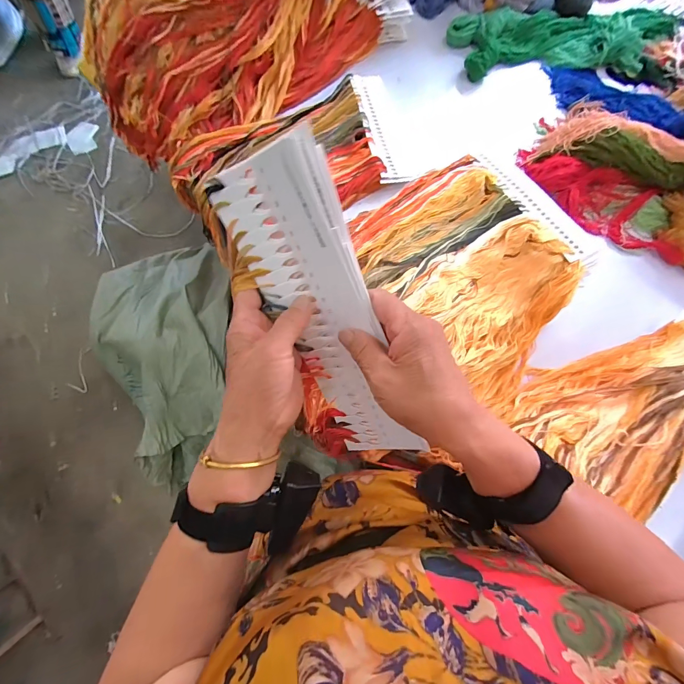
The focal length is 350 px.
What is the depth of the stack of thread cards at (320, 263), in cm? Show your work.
Opposite edges: (256, 151), (412, 450)
Actual size: about 27.4 cm
Size in pixels = sqrt((412 - 256)^2 + (450 - 151)^2) = 337 px
Distance from the camera = focal length * actual size / size in pixels = 350 * 27.4 / 337 = 28.5 cm
